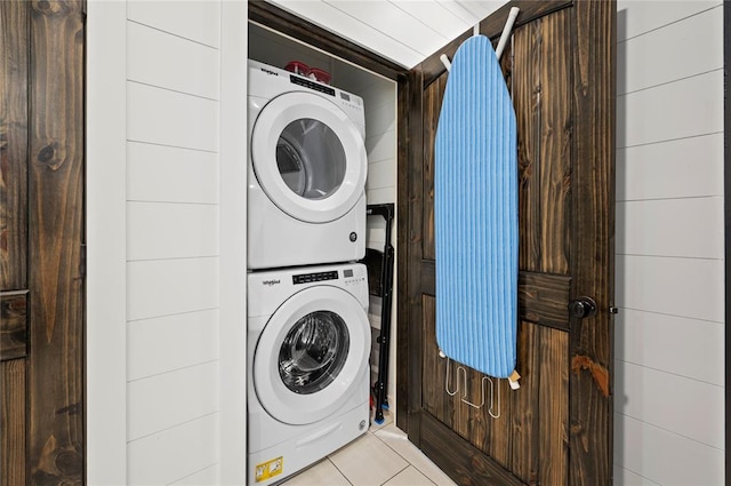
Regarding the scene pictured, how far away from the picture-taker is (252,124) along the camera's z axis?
1.23 meters

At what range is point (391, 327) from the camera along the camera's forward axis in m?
1.77

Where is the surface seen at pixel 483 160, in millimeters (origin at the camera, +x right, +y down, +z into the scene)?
(416, -289, 1108)

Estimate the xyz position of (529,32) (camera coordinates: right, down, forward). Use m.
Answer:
(0.54, -0.69, 1.03)

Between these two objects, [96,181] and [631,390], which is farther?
[631,390]

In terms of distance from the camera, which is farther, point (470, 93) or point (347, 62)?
point (347, 62)

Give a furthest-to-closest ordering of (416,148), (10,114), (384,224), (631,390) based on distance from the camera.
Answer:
(384,224)
(416,148)
(631,390)
(10,114)

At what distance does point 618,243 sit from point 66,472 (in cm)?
177

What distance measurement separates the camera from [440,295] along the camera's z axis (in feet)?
4.30

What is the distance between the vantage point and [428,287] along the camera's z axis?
1471 mm

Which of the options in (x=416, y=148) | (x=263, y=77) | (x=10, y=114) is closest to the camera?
(x=10, y=114)

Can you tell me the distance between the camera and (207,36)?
1.04 m

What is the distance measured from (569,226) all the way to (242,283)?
1.09 meters

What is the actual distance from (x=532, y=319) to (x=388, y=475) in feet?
3.06

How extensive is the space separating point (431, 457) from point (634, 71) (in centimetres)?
168

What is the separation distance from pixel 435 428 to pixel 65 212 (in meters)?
1.56

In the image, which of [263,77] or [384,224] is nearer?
[263,77]

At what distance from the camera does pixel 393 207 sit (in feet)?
5.73

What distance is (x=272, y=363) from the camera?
128 centimetres

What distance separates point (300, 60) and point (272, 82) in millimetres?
943

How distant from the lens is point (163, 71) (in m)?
0.96

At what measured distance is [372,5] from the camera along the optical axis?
1379mm

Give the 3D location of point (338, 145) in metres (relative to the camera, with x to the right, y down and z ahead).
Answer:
(-0.13, -0.47, 1.53)
